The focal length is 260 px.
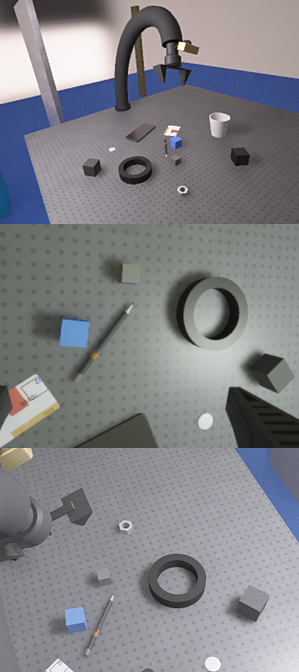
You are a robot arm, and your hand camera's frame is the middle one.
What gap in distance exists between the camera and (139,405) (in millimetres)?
378

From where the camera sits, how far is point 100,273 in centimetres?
33.4

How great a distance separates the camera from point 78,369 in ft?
1.122

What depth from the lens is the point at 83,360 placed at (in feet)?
1.124

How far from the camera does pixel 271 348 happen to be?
1.455 feet

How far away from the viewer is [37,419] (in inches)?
13.11

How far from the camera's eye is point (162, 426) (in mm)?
395

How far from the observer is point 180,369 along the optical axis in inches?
15.43

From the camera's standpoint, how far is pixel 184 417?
1.330 feet
